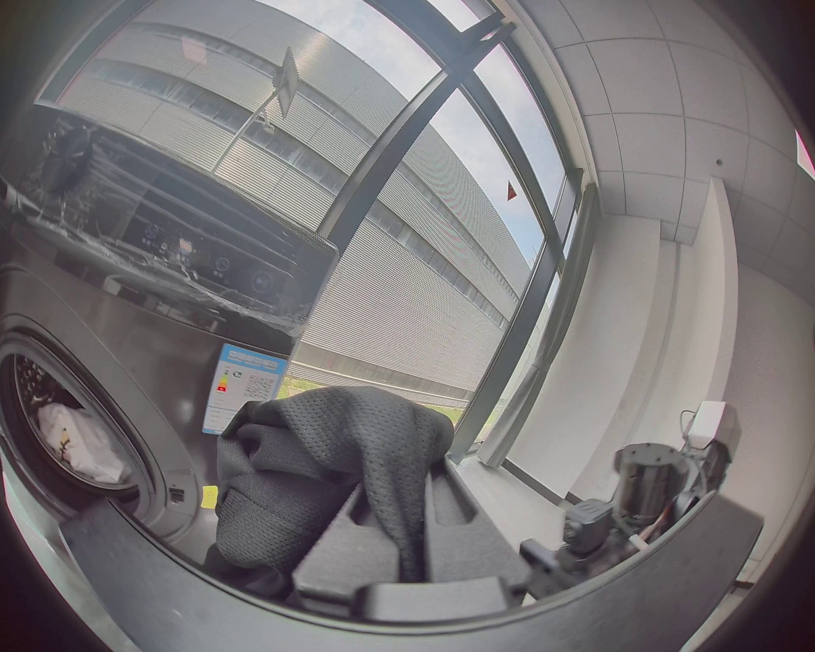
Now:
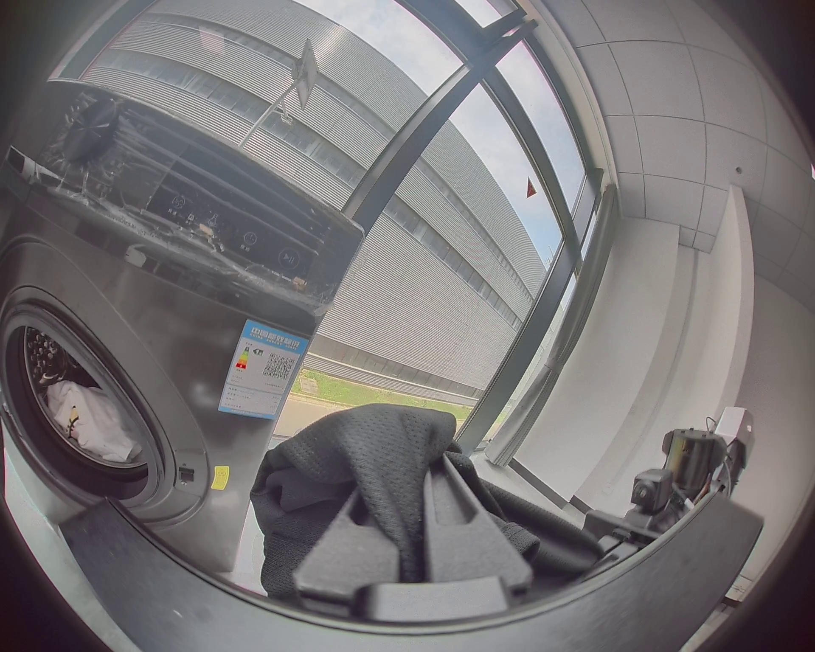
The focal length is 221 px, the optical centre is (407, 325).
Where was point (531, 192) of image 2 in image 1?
[512, 195]
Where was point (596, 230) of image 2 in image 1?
[577, 229]
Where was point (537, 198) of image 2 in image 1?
[517, 200]
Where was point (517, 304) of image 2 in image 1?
[503, 305]
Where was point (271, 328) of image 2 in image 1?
[248, 351]
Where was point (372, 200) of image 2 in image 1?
[353, 208]
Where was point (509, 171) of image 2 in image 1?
[490, 173]
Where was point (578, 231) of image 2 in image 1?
[560, 231]
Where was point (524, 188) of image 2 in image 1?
[505, 190]
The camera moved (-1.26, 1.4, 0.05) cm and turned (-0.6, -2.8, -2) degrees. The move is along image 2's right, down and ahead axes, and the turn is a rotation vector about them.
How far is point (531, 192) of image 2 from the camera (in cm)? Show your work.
Match in image 1: (512, 195)
Lens distortion: too large to triangulate
Depth ≈ 115.8 cm
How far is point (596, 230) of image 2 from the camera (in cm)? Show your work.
Match in image 1: (577, 229)
Lens distortion: too large to triangulate
Depth ≈ 150.5 cm
